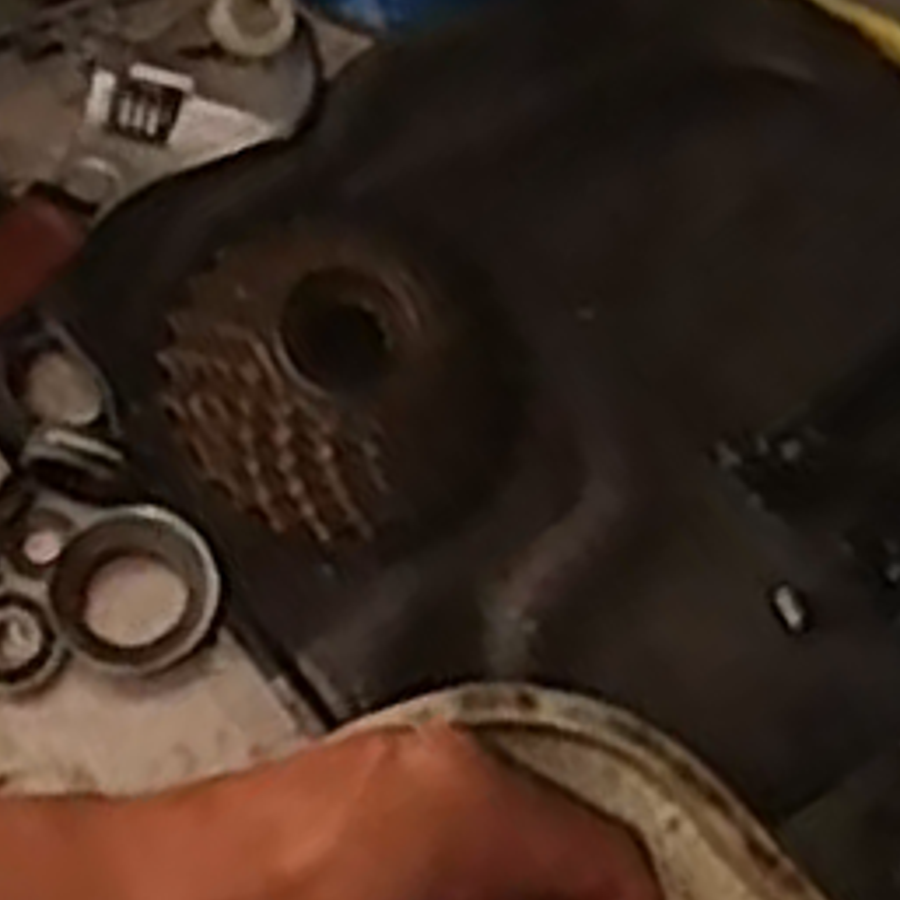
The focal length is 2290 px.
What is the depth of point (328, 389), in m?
0.60
